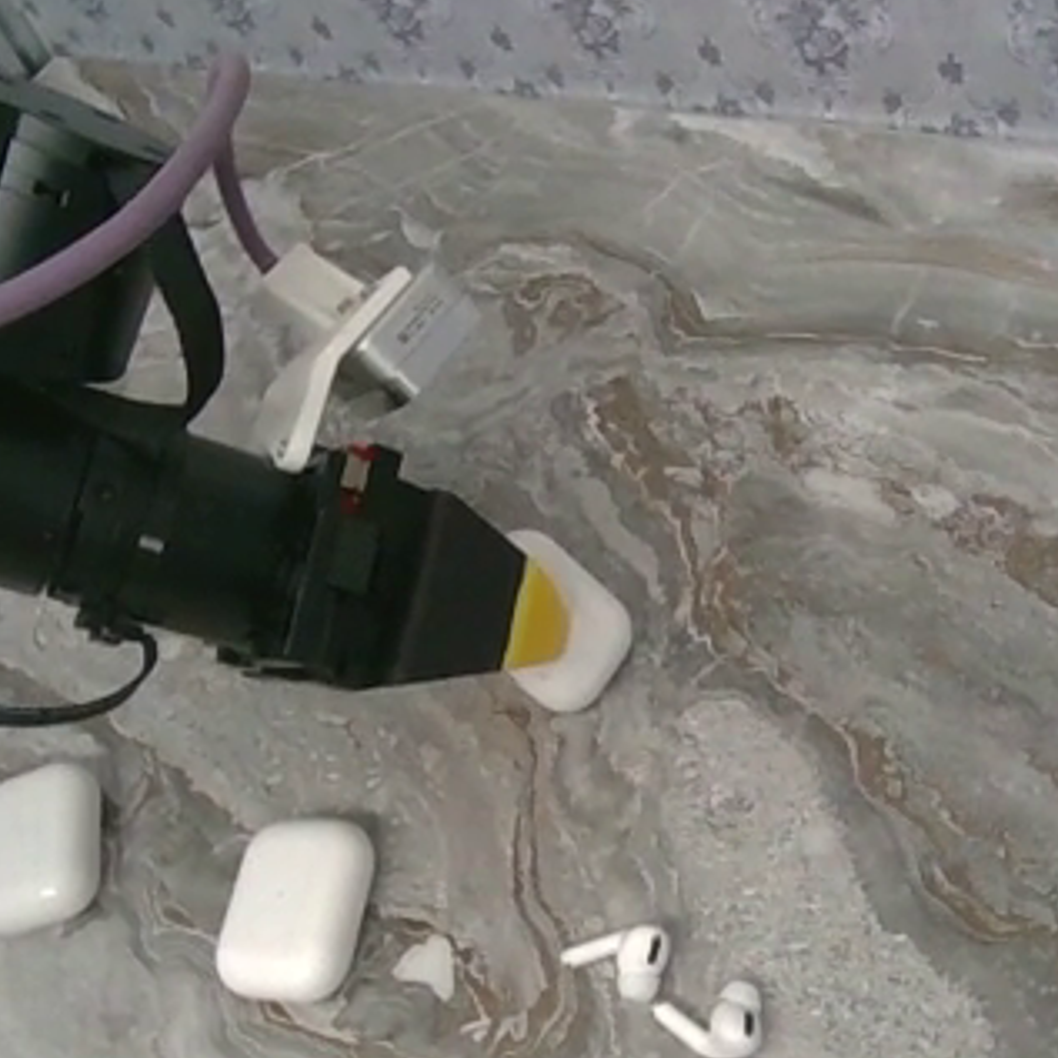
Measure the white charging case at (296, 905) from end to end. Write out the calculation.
Actual span ≈ 5.8 cm
Opposite edges: (273, 1000), (318, 819)
Span in pixels = √((318 - 273)² + (1000 - 819)²) = 187 px
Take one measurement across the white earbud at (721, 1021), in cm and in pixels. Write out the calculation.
Actual span ≈ 2.9 cm
Opposite edges: (662, 1021), (759, 1021)
Span in pixels = 759 - 662 = 97 px
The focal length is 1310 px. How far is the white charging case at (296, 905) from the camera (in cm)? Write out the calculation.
Depth = focal length × actual span / span in pixels = 1310 × 5.8 / 187 = 40.6 cm
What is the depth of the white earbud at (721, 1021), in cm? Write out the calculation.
Depth = focal length × actual span / span in pixels = 1310 × 2.9 / 97 = 39.2 cm
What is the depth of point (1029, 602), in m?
0.428
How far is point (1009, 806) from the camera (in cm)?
39.2
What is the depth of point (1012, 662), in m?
0.418
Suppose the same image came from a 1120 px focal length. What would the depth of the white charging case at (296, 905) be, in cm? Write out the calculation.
Depth = focal length × actual span / span in pixels = 1120 × 5.8 / 187 = 34.7 cm
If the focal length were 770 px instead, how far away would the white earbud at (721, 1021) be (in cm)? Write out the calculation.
Depth = focal length × actual span / span in pixels = 770 × 2.9 / 97 = 23.0 cm
